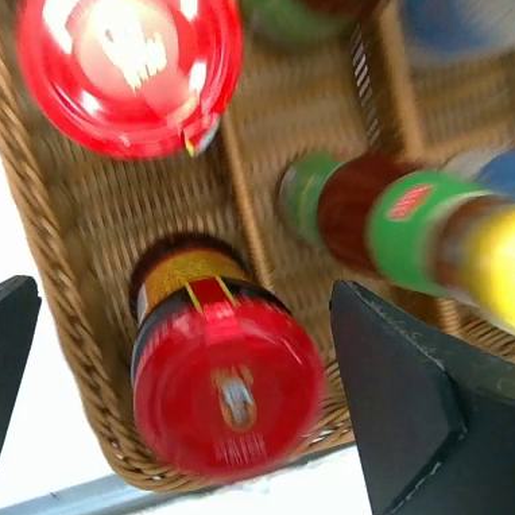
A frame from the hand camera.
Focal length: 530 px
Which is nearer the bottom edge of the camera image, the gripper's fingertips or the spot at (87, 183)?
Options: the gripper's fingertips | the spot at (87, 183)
the gripper's fingertips
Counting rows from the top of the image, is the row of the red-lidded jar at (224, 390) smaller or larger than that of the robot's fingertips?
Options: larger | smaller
larger
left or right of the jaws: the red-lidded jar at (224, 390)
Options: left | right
right
